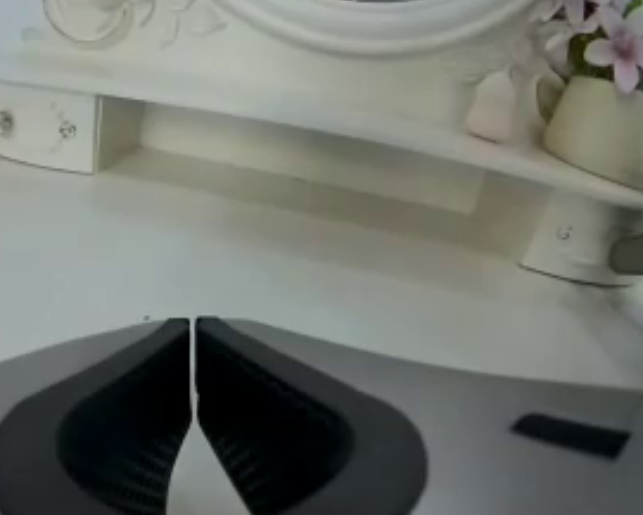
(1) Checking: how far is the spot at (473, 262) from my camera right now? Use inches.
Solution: 12.8 in
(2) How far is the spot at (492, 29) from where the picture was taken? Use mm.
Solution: 318 mm
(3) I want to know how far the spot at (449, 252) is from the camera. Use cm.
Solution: 33.0 cm
